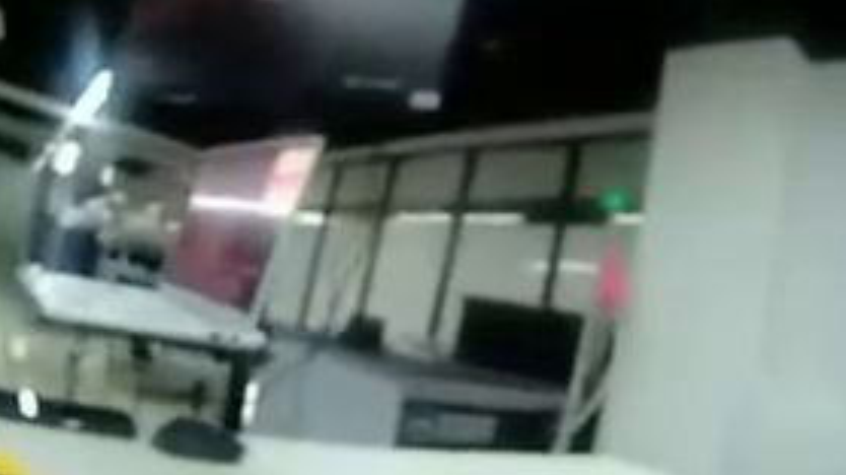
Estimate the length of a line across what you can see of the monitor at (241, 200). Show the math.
True span ≈ 22.6 cm
Edges: (203, 296), (266, 140)
Apparent span = √((266 - 203)² + (296 - 140)²) = 168 px
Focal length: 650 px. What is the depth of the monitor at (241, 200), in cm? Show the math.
Distance = focal length × true span / apparent span = 650 × 22.6 / 168 = 87.4 cm
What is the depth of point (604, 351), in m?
2.992
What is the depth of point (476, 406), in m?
2.585
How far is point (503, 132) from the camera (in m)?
4.506
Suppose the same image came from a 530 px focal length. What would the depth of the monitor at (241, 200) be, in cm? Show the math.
Distance = focal length × true span / apparent span = 530 × 22.6 / 168 = 71.3 cm
